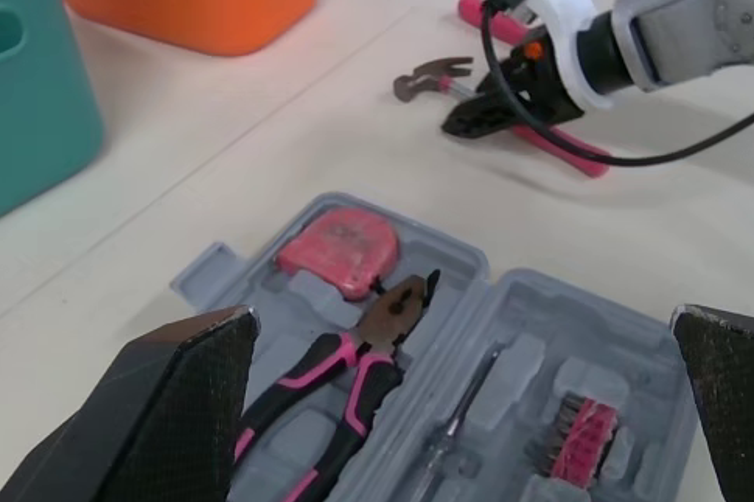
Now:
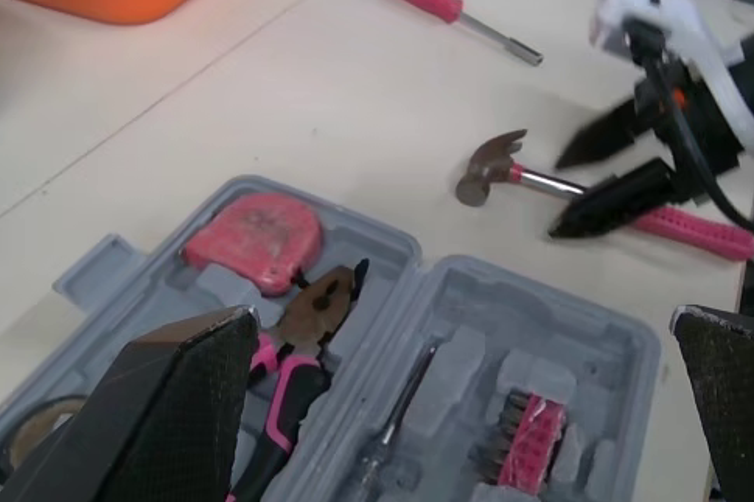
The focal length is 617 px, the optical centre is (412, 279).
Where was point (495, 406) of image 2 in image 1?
[551, 407]
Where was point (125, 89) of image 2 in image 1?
[227, 114]
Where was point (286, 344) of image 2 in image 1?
[365, 343]
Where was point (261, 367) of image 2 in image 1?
[342, 362]
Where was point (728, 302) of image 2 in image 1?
out of view
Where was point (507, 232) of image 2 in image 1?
[570, 249]
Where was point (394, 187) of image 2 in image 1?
[465, 205]
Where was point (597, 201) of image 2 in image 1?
moved
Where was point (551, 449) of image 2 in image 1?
[601, 449]
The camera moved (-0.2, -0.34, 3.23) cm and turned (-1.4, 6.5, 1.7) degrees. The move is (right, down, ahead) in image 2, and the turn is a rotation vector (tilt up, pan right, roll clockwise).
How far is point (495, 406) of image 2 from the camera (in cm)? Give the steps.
In image 1: (551, 407)
Lens distortion: small
With the camera's turn undone = (551, 407) rotated by (1.4, -6.5, -1.7) degrees = (482, 386)
Disparity in y = 386 - 406 = -20 px
Pixels from centre = 386 - 279 = 107 px
Depth = (focal length × move down - pixels from centre × move ahead) / disparity = (617 × (-0.34) - 107 × 3.23) / (-20) = (-209.78 - 345.61) / (-20) = -555.39 / (-20) = 27.8 cm
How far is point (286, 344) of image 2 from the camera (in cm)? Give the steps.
In image 1: (365, 343)
Lens distortion: small
With the camera's turn undone = (365, 343) rotated by (1.4, -6.5, -1.7) degrees = (296, 331)
Disparity in y = 331 - 344 = -13 px
Pixels from centre = 331 - 279 = 52 px
Depth = (focal length × move down - pixels from centre × move ahead) / disparity = (617 × (-0.34) - 52 × 3.23) / (-13) = (-209.78 - 167.96) / (-13) = -377.74 / (-13) = 29.1 cm
